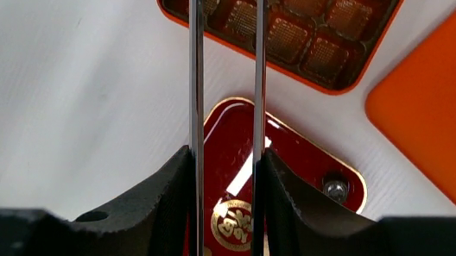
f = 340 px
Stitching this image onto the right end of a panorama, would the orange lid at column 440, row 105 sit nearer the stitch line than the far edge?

No

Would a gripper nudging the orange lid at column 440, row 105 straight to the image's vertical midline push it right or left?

Left

